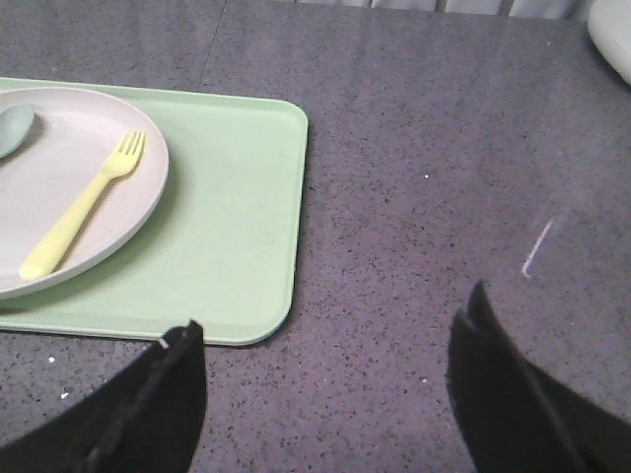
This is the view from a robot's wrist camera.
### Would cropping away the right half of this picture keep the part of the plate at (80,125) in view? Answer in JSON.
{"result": "yes"}

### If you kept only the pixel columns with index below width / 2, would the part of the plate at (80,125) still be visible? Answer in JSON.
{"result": "yes"}

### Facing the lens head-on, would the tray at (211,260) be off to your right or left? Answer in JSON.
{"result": "right"}

